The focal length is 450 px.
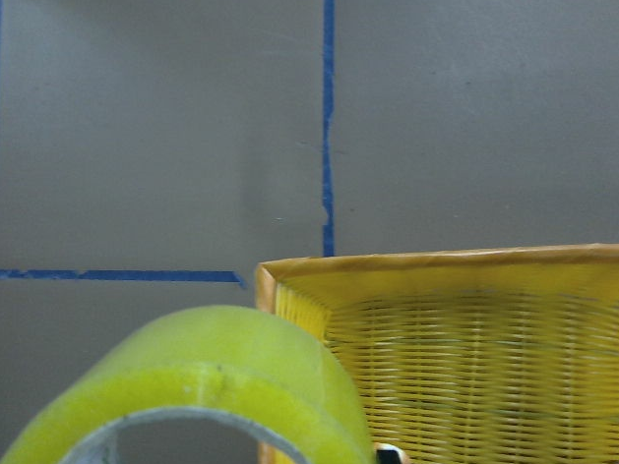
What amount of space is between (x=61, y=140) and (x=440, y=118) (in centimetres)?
39.4

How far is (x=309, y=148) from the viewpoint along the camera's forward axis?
1.328ft

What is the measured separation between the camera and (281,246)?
40.6 centimetres

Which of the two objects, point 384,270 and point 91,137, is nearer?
point 384,270

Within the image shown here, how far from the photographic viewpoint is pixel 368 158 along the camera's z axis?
388mm

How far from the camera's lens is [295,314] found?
350 millimetres

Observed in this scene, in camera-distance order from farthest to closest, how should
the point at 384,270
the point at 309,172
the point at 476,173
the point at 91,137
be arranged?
the point at 91,137 → the point at 309,172 → the point at 476,173 → the point at 384,270

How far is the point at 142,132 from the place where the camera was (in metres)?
0.461

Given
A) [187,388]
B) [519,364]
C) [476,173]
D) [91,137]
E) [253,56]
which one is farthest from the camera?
[91,137]

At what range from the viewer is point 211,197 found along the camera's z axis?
0.431m

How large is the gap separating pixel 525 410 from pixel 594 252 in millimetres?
131

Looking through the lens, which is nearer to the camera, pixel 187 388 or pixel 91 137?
pixel 187 388

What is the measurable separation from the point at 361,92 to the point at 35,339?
1.370 feet

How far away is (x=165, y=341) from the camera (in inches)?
4.69

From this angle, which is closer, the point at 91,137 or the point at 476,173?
the point at 476,173

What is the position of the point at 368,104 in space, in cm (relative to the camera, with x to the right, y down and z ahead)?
(5.1, -11.0, 39.2)

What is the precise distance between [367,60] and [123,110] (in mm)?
255

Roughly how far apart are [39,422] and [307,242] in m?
0.303

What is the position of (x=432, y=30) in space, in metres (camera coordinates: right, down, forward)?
(0.103, -0.168, 0.379)

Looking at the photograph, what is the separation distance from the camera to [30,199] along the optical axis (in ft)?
1.638

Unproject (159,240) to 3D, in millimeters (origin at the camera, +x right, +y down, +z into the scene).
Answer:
(-146, 8, 445)

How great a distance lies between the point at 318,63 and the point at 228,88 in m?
0.090

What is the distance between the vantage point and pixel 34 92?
1.673 ft
